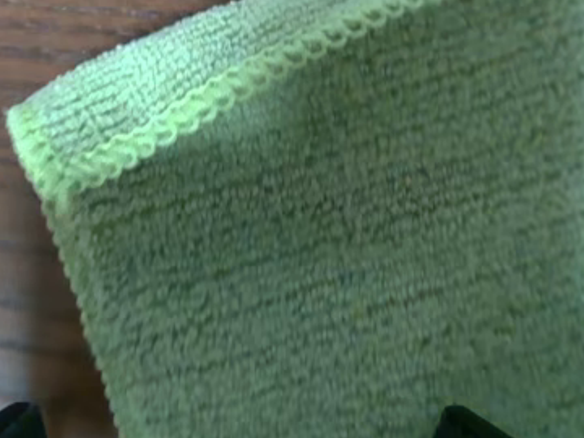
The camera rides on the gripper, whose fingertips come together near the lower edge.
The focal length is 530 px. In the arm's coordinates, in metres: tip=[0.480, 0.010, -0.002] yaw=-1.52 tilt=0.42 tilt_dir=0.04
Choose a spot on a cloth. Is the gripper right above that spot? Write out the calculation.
Cloth: pixel (390, 180)
Spot straight below the gripper: (228, 434)
Offset right in the image ≈ 0.026 m
Offset up in the image ≈ 0.045 m
Image right, in the arm's axes = (cos(yaw), sin(yaw)) = (cos(-1.52), sin(-1.52)) = (0.051, -0.999)
Image up, in the arm's axes = (-sin(yaw), cos(yaw)) = (0.999, 0.051)
Move = offset right · image right + offset up · image up = 0.026 · (0.051, -0.999) + 0.045 · (0.999, 0.051) = (0.046, -0.024) m
New position = tip + move = (0.480, 0.010) + (0.046, -0.024) = (0.526, -0.014) m
Distance to move = √(0.046² + (-0.024)²) = 0.052 m
Lined up (within 0.02 m)? 0.052 ≥ 0.02, so no
